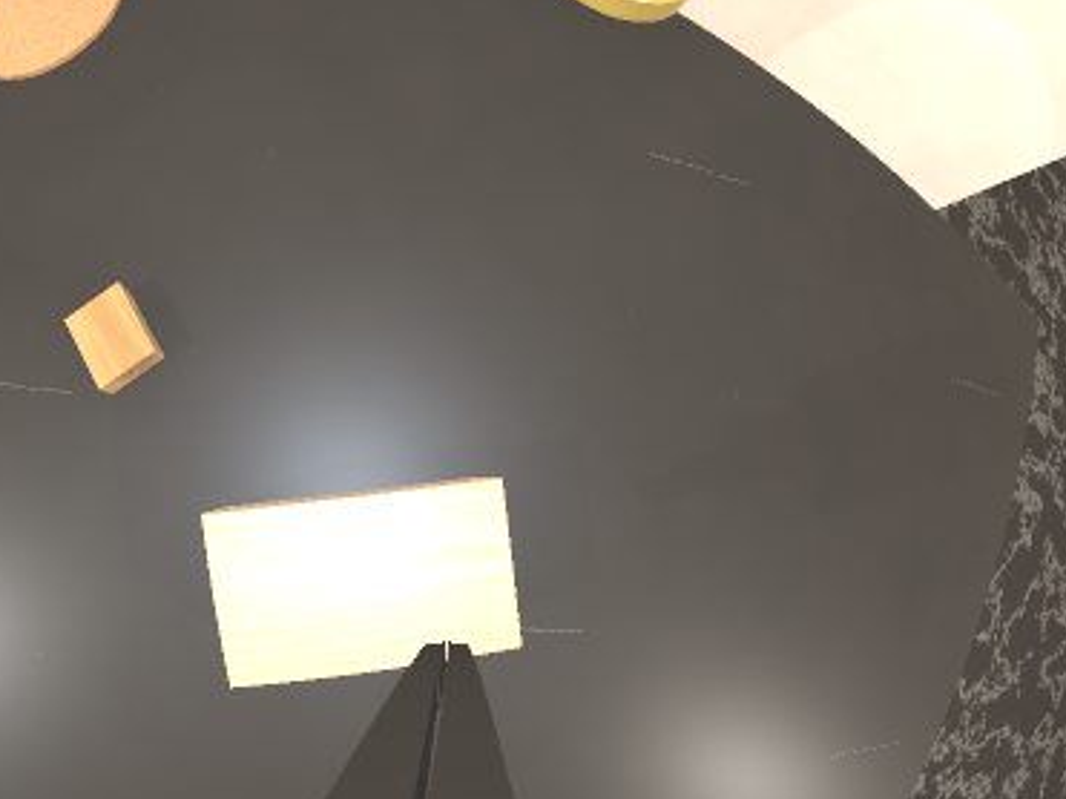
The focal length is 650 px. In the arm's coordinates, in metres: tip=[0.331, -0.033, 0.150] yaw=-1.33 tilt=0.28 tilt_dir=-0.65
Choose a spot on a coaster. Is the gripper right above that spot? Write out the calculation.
Coaster: pixel (44, 12)
Going straight down, the gripper lands at: (421, 608)
Gap right in the image ≈ -0.196 m
Gap up in the image ≈ 0.265 m
Image right, in the arm's axes = (cos(yaw), sin(yaw)) = (cos(-1.33), sin(-1.33)) = (0.238, -0.971)
Image up, in the arm's axes = (-sin(yaw), cos(yaw)) = (0.971, 0.238)
Move = gap right × image right + gap up × image up = -0.196 × (0.238, -0.971) + 0.265 × (0.971, 0.238) = (0.211, 0.253) m
Target = tip + move = (0.331, -0.033) + (0.211, 0.253) = (0.542, 0.220) m
Distance to move = √(0.211² + 0.253²) = 0.329 m
Lined up (within 0.02 m)? 0.329 ≥ 0.02, so no
